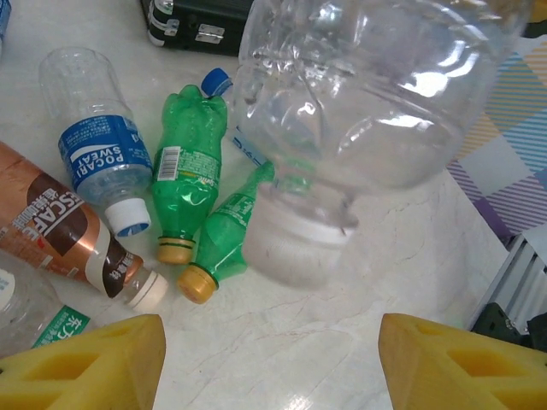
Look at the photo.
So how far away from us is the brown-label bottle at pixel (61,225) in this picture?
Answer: 22.1 cm.
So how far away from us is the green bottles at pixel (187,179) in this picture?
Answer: 28.0 cm.
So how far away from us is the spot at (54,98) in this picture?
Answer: 26.6 cm.
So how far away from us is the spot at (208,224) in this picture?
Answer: 28.9 cm.
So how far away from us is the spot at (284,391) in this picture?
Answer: 29.6 cm.
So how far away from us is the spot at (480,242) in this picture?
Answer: 54.9 cm.
